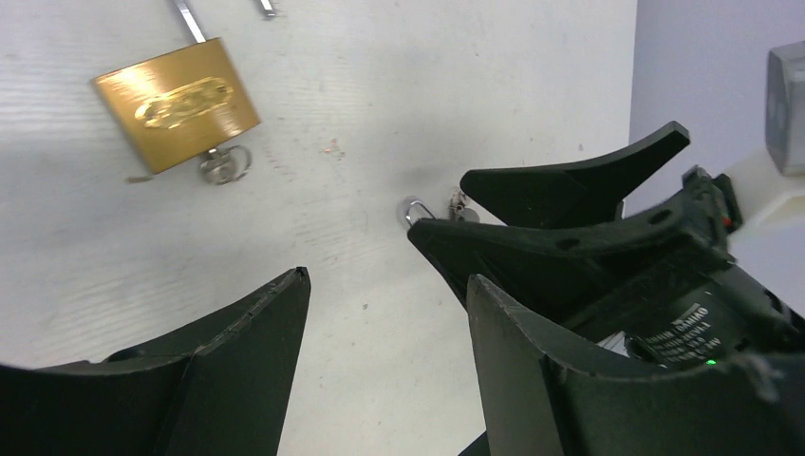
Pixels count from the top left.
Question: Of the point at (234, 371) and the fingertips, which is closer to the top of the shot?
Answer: the fingertips

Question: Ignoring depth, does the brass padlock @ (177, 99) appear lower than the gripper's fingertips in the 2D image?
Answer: no

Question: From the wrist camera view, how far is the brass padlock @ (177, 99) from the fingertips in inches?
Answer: 5.9 inches

